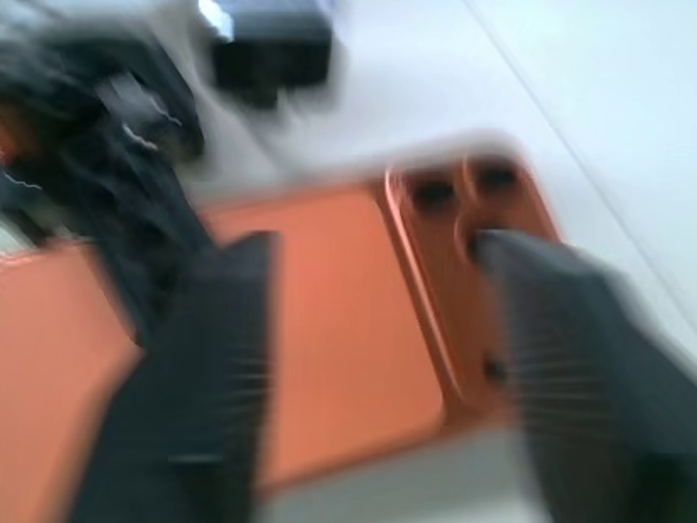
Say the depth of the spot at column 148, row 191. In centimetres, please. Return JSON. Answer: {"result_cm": 17}
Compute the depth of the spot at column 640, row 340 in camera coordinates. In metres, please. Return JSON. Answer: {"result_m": 0.07}
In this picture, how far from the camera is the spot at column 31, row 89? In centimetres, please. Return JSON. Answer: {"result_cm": 17}
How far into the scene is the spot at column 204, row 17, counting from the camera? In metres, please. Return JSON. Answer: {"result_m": 0.19}
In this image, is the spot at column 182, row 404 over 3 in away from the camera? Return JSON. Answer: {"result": false}
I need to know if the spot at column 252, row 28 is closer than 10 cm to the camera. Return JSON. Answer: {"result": false}
